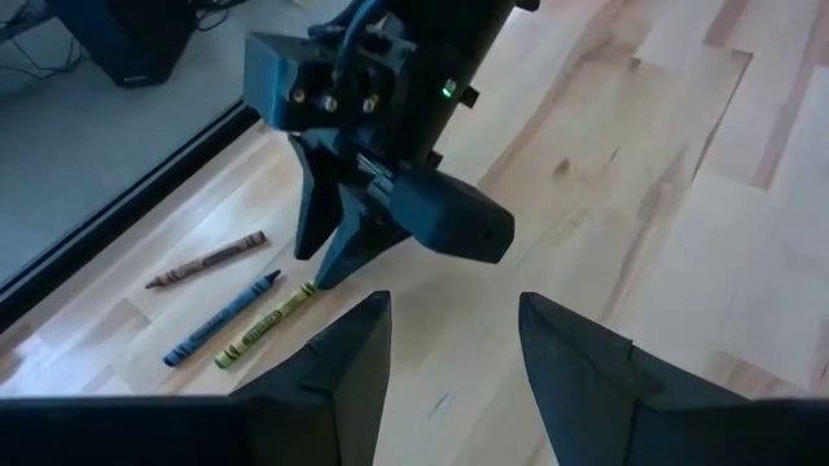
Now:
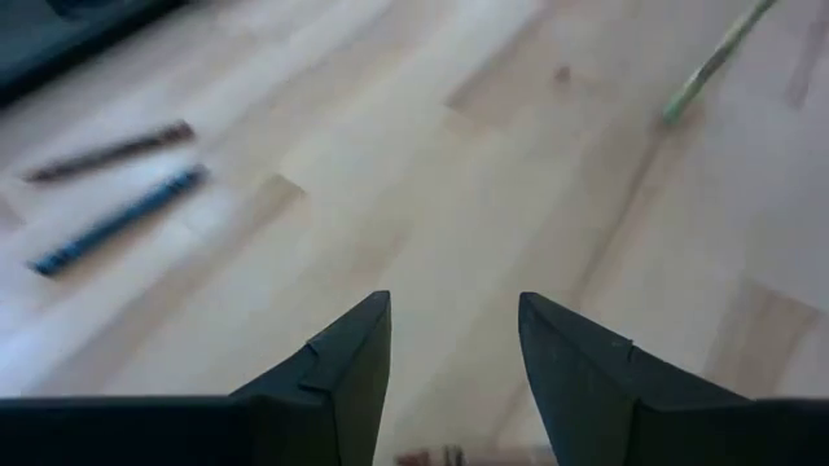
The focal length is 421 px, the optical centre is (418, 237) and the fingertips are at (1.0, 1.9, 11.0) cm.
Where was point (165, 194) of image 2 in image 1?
[251, 297]
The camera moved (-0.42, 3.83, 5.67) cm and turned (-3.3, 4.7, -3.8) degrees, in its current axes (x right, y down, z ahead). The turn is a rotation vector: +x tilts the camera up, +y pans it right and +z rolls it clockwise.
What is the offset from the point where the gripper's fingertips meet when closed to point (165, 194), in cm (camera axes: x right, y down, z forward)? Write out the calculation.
Same point in image 1: (251, 297)
Lens distortion: small
Corrected for the turn = (251, 297) rotated by (3.3, -4.7, 3.8) degrees = (208, 262)
Parallax in y = 262 − 194 = 68 px
Pixels from centre = 262 − 237 = 25 px
Depth = (focal length × move down − pixels from centre × move ahead) ÷ parallax = (421 × 3.83 − 25 × 5.67) ÷ 68 = (1612.43 − 141.75) ÷ 68 = 1470.68 ÷ 68 = 21.6 cm
Right of the camera = (x − centre x) × depth ÷ focal length = (165 − 418) × 21.6 ÷ 421 = -13.0 cm
Down from the camera = (y − centre y) × depth ÷ focal length = (194 − 237) × 21.6 ÷ 421 = -2.2 cm
From the fingertips = (right, down, depth) − fingertips = (-13.0, -2.2, 21.6) − (1.0, 1.9, 11.0) = (-14.0, -4.1, 10.6) cm
Between the fingers? no
